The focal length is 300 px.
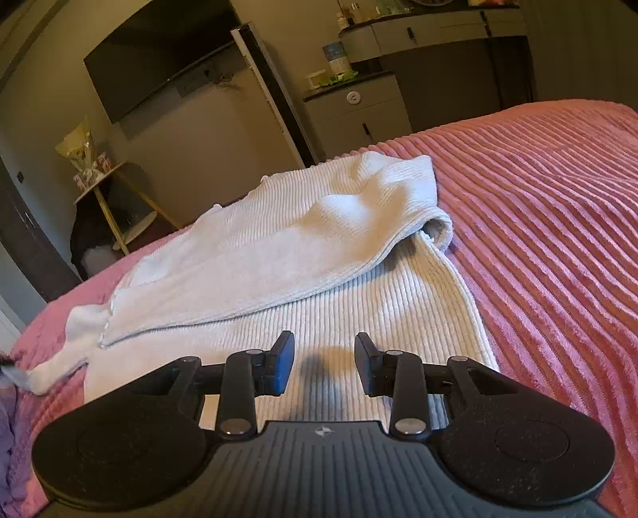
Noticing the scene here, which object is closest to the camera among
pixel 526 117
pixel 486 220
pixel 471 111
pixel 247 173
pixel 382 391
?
pixel 382 391

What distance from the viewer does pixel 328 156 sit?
1199 millimetres

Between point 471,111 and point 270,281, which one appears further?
point 471,111

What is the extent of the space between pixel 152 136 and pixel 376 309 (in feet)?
6.321

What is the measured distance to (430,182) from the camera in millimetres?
250

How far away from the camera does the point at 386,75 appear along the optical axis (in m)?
0.972

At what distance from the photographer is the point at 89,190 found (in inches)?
49.42

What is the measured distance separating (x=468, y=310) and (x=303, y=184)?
0.263m

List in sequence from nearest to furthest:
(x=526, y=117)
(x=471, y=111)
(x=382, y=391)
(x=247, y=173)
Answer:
(x=382, y=391) < (x=526, y=117) < (x=471, y=111) < (x=247, y=173)

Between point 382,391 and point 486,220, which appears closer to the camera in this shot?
point 382,391

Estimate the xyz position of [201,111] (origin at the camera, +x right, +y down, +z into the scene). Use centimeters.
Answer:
(-71.2, -94.1, 143.7)

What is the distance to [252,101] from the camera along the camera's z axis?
142.2 cm

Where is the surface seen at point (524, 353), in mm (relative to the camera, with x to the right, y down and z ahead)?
(109, 43, 131)

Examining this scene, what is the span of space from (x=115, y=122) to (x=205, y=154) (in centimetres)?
65.4

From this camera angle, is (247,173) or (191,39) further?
(247,173)

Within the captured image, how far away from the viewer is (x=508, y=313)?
152mm

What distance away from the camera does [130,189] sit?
165.1cm

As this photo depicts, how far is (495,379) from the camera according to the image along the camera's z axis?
0.241 ft

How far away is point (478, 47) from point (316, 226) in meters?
1.683

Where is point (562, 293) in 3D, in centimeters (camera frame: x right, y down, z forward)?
(14.9, 1.2, 14.2)

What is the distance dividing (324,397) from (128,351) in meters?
0.229

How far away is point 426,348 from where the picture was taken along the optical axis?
0.155m

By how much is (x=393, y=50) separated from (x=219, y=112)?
3.371 feet
